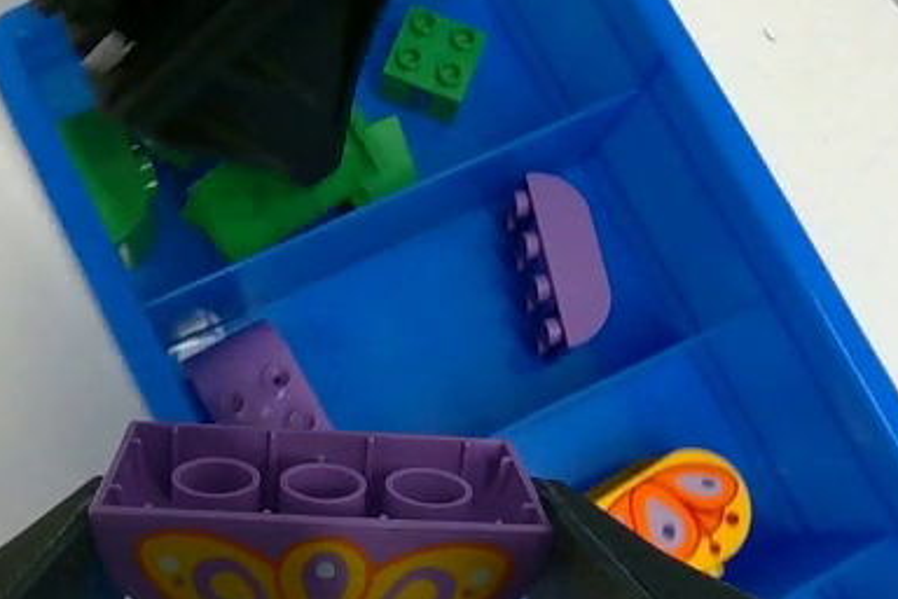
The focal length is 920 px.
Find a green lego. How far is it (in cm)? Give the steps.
Pixel: (433, 57)
Endpoints: (414, 107), (450, 18)
Apparent size = √((450 - 414)² + (107 - 18)²) = 96 px
True size ≈ 3.5 cm
Distance = focal length · true size / apparent size = 920 · 3.5 / 96 = 33.5 cm
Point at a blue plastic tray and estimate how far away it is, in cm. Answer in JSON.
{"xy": [730, 349], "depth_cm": 31.8}
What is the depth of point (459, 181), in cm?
30.4
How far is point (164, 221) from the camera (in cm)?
33.2
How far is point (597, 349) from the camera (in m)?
0.34
